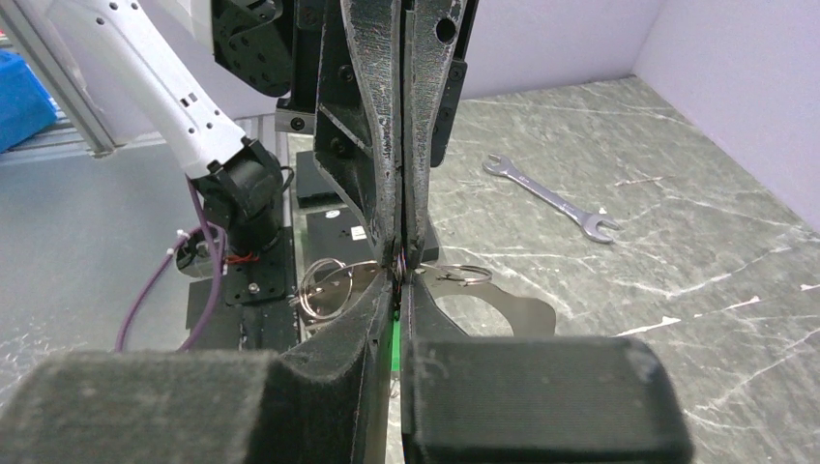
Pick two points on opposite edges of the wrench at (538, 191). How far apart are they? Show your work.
Real size ≈ 19.5 cm
Edge pixels: (485, 161), (598, 226)
Size in pixels = √((598 - 485)² + (226 - 161)²) = 130 px
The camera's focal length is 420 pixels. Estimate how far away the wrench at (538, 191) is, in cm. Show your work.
Distance = focal length · real size / size in pixels = 420 · 19.5 / 130 = 63.0 cm
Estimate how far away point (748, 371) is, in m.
0.445
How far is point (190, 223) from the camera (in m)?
0.580
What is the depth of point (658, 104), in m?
0.777
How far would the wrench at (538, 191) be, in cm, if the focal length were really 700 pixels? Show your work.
Distance = focal length · real size / size in pixels = 700 · 19.5 / 130 = 105.0 cm
